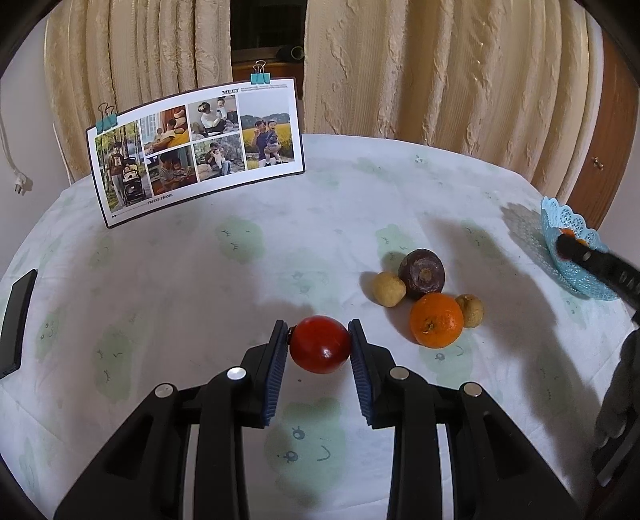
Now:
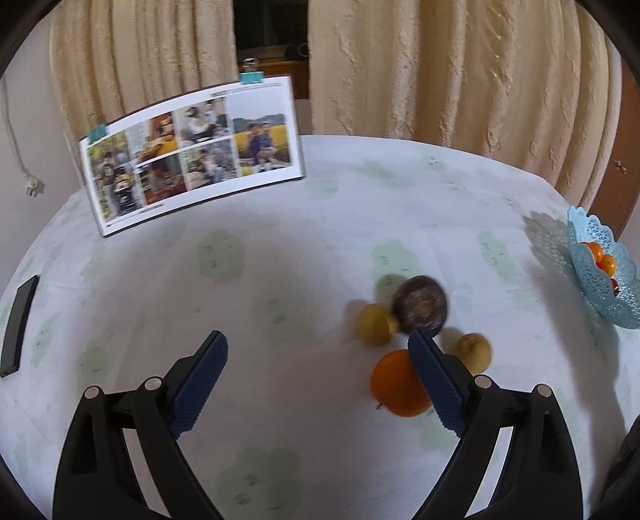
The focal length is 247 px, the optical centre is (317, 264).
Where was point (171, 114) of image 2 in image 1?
[184, 108]
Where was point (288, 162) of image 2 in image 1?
[291, 157]
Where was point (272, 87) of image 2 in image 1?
[278, 88]
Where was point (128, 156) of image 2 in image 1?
[138, 146]
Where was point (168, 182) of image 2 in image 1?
[178, 173]
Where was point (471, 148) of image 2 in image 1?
[451, 147]
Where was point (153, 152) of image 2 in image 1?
[164, 143]
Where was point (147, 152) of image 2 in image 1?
[158, 143]
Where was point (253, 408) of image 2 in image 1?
[293, 366]
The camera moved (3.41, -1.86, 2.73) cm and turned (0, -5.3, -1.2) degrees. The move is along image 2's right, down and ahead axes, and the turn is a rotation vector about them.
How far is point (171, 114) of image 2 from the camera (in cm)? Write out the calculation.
Same point in image 1: (184, 108)
Lens distortion: too large to triangulate
Depth ≈ 21.6 cm
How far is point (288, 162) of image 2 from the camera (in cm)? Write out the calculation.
Same point in image 1: (291, 157)
Lens distortion: too large to triangulate
Depth ≈ 29.7 cm
